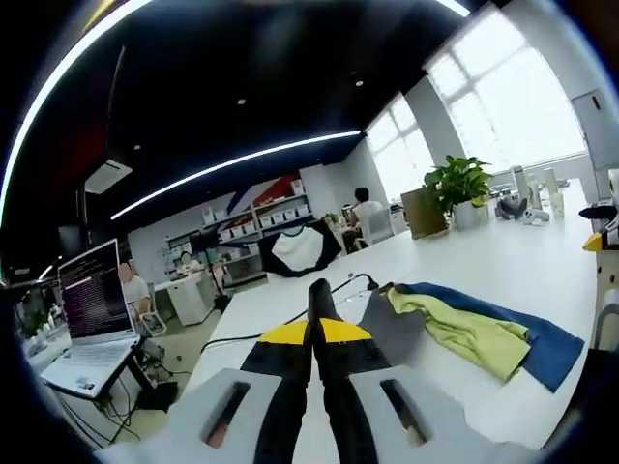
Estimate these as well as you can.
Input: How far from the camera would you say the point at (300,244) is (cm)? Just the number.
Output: 122.1
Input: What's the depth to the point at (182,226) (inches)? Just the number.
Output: 191.7
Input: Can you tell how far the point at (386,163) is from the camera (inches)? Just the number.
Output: 155.5
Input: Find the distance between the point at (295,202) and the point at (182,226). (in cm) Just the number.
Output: 334.2
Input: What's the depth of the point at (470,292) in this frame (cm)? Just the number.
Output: 33.4
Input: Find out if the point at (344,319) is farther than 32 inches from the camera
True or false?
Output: False.
